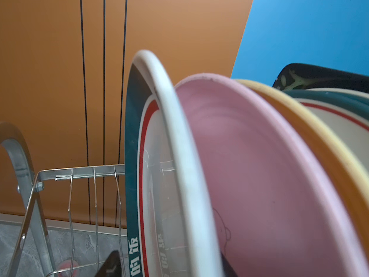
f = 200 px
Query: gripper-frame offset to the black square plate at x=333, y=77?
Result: 14 cm right, 6 cm up, 11 cm forward
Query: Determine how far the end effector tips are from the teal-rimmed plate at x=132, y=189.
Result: about 13 cm
